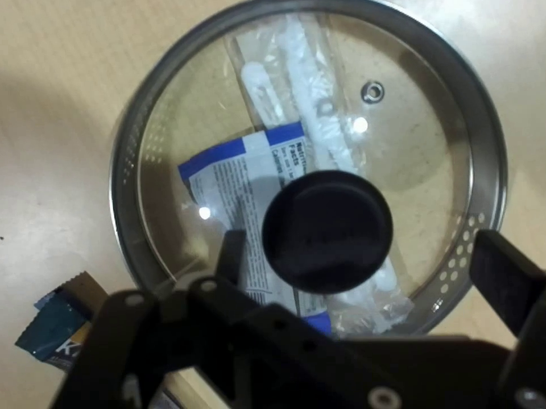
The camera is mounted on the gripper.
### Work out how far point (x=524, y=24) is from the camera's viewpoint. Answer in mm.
around 228mm

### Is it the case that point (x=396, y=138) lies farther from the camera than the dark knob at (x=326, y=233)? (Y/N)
Y

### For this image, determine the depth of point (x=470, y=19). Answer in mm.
around 227mm

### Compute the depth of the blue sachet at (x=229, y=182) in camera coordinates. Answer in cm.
around 22.5cm

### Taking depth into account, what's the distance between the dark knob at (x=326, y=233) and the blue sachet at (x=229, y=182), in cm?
around 7.5cm

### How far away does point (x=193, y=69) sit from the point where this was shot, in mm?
around 229mm

